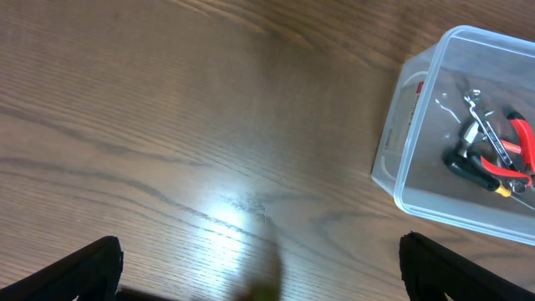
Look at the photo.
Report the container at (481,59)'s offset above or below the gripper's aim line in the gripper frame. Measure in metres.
Move 0.031 metres up.
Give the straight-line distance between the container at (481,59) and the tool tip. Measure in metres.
Looks like 0.346 metres.
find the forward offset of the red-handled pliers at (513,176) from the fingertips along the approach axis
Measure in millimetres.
Estimated 233 millimetres.
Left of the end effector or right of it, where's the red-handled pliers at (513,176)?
Right, no doubt.
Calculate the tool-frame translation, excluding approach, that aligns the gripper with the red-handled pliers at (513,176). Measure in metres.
Shift 0.321 metres right and 0.113 metres down.
